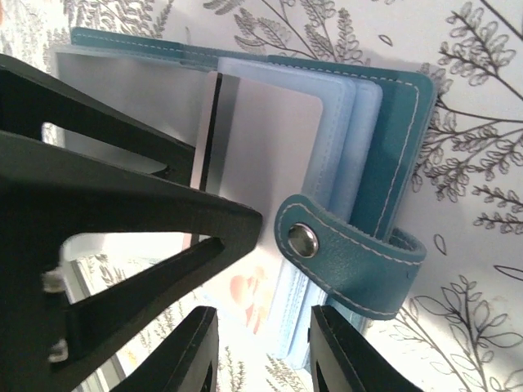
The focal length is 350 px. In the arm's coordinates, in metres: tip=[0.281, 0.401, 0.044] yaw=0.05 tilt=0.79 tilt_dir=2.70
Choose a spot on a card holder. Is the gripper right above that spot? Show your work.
Card holder: at (388, 251)
Going straight down, the gripper lands at: (310, 303)
Offset right in the picture ≈ 0.027 m
Offset up in the picture ≈ 0.023 m
Picture right, in the arm's axes = (cos(yaw), sin(yaw)) = (cos(0.05), sin(0.05)) = (0.999, 0.050)
Picture up, in the arm's axes = (-sin(yaw), cos(yaw)) = (-0.050, 0.999)
Move = offset right * picture right + offset up * picture up = 0.027 * (0.999, 0.050) + 0.023 * (-0.050, 0.999) = (0.026, 0.024) m
Target = tip + move = (0.281, 0.401) + (0.026, 0.024) = (0.307, 0.425) m
Length of the move = sqrt(0.026^2 + 0.024^2) = 0.035 m
Lined up (within 0.02 m)? 0.035 >= 0.02, so no
